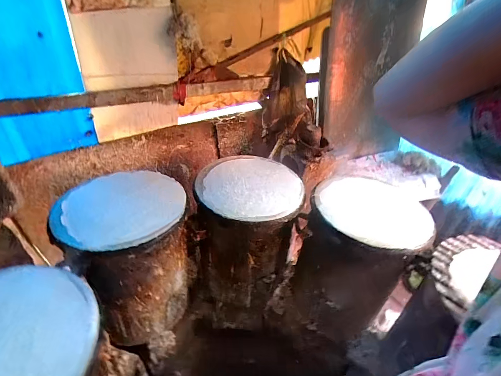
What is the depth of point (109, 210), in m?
0.824
